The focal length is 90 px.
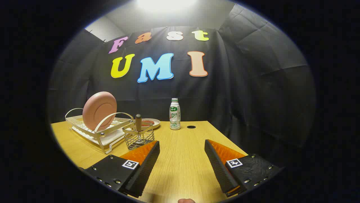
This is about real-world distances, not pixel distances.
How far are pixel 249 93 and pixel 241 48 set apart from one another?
0.445 m

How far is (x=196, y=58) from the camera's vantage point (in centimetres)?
70.8

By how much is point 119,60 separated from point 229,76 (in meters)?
1.147

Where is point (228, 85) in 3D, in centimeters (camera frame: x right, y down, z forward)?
(41.2, -20.7, 73.7)

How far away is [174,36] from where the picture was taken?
2.370 ft

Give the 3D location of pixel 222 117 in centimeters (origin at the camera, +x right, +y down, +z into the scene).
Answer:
(35.5, 12.2, 74.0)

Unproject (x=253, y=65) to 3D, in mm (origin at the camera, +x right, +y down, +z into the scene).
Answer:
(496, -316, 428)

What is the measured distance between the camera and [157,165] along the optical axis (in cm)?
17.5

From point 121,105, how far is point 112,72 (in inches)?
16.58

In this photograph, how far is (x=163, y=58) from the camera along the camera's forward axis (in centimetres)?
70.4

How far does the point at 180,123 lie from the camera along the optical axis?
0.505m

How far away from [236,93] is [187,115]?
46.6cm

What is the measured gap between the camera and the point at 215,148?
111 millimetres

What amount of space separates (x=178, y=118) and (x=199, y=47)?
78.6 cm

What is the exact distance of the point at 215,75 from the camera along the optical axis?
72.4 centimetres

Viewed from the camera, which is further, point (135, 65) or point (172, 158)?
point (135, 65)

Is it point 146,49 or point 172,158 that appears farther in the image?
point 146,49

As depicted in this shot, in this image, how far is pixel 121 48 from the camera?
2.307ft

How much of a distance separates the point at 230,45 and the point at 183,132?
97.3 cm

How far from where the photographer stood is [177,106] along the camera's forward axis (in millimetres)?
492

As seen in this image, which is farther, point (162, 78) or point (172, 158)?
point (162, 78)
